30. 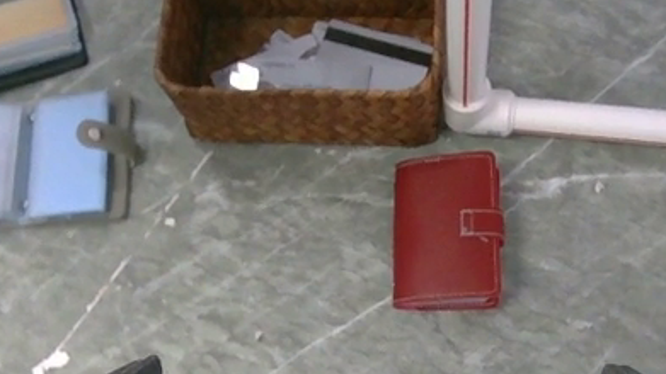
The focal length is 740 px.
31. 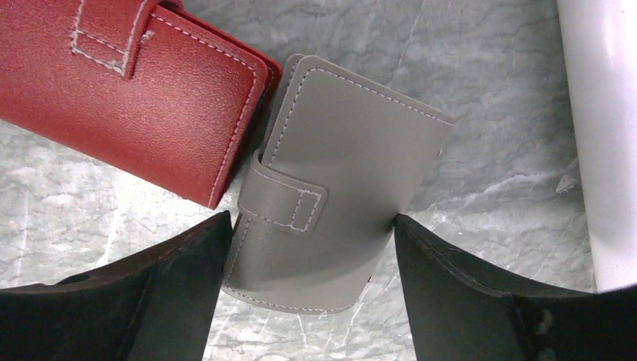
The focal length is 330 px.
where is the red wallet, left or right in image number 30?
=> Right.
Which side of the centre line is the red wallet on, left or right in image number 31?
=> Left.
